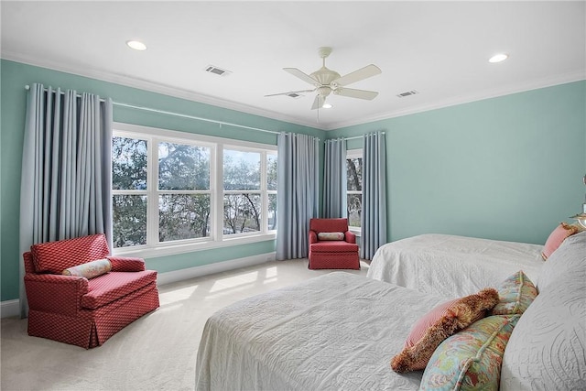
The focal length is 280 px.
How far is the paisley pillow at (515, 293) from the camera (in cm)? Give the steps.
Edges: (497, 292), (538, 292)
Actual span ≈ 17.7 cm
Apparent span = 538 - 497 = 41 px
Depth = focal length × actual span / apparent span = 280 × 17.7 / 41 = 120.9 cm
